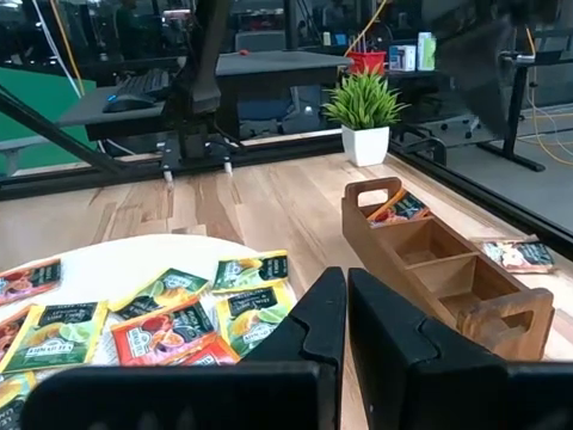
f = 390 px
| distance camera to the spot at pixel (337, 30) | 124.1 inches |
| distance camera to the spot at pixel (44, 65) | 131.5 inches |
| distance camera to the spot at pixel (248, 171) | 28.7 inches |
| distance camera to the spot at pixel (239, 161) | 29.6 inches |
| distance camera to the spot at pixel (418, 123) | 158.9 inches |
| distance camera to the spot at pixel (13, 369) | 12.0 inches |
